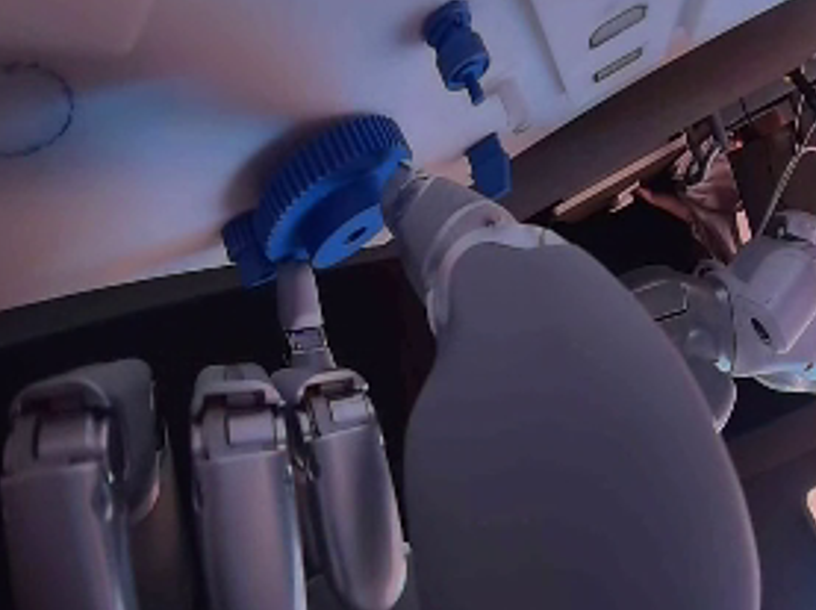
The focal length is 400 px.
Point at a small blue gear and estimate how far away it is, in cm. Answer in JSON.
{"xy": [319, 207], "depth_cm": 13.8}
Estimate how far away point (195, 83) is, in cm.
7.4
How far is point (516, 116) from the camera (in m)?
0.145
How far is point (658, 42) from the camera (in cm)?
13.8
